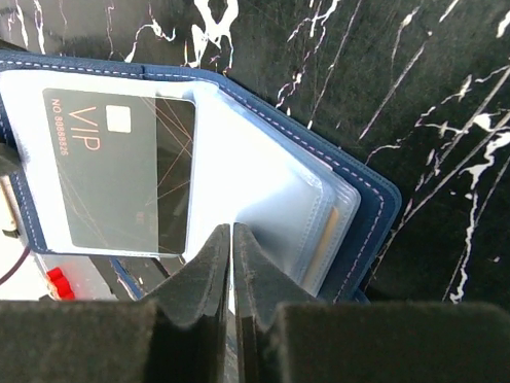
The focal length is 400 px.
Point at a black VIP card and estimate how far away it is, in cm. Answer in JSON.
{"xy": [122, 147], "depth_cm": 15.7}
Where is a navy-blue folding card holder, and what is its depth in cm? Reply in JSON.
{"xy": [380, 196], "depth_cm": 10.6}
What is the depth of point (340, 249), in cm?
12.4
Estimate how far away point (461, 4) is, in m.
0.079
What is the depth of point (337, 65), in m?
0.105
